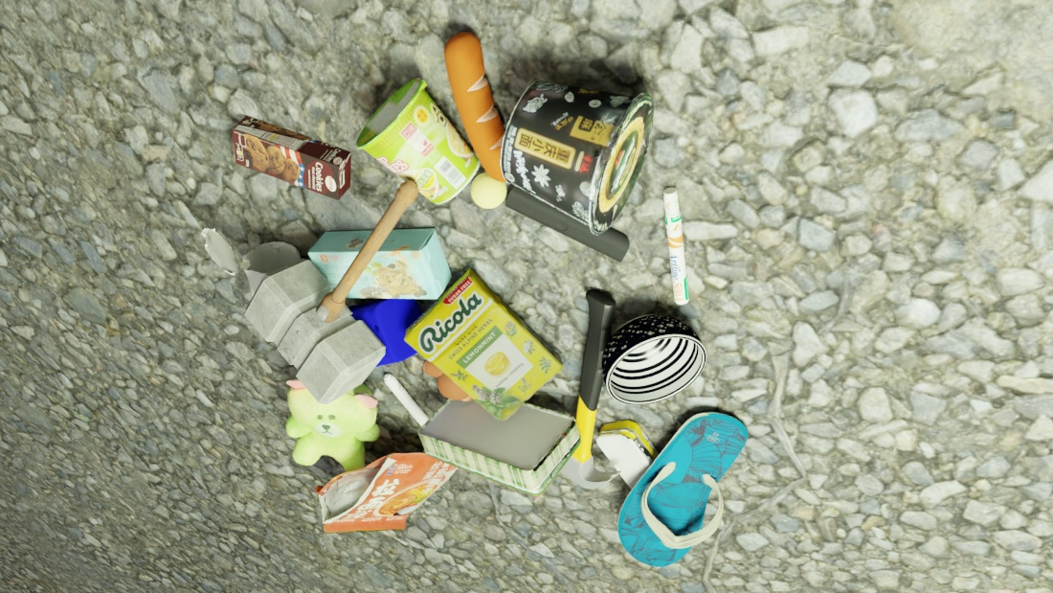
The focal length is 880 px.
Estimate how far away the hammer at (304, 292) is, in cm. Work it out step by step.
Edges: (245, 316), (418, 196)
Physical span across the view ≈ 24.6 cm
Apparent span = √((418 − 245)² + (316 − 196)²) = 211 px
Depth = focal length × physical span / apparent span = 880 × 24.6 / 211 = 102.6 cm
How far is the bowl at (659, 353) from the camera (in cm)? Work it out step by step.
Edges: (602, 359), (705, 359)
Physical span across the view ≈ 12.1 cm
Apparent span = 705 − 602 = 103 px
Depth = focal length × physical span / apparent span = 880 × 12.1 / 103 = 103.4 cm
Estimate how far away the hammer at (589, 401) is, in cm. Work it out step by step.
Edges: (589, 289), (591, 489)
Physical span across the view ≈ 25.9 cm
Apparent span = √((591 − 589)² + (489 − 289)²) = 200 px
Depth = focal length × physical span / apparent span = 880 × 25.9 / 200 = 114.0 cm
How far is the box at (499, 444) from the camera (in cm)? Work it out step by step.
Edges: (432, 417), (564, 465)
Physical span across the view ≈ 18.9 cm
Apparent span = √((564 − 432)² + (465 − 417)²) = 140 px
Depth = focal length × physical span / apparent span = 880 × 18.9 / 140 = 118.8 cm
